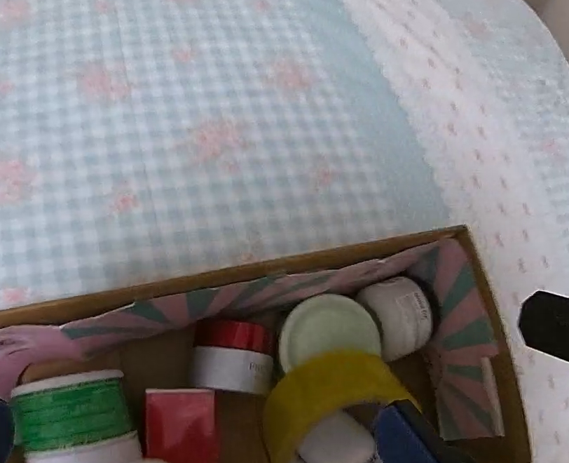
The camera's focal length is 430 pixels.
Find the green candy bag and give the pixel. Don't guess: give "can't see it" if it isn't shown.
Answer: can't see it
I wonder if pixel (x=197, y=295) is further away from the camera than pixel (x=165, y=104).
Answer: no
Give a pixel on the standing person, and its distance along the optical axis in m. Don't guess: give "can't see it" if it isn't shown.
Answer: can't see it
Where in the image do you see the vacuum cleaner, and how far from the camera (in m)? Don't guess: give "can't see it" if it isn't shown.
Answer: can't see it
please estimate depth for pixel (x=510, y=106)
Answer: The range from the camera to pixel (x=510, y=106) is 0.476 m.
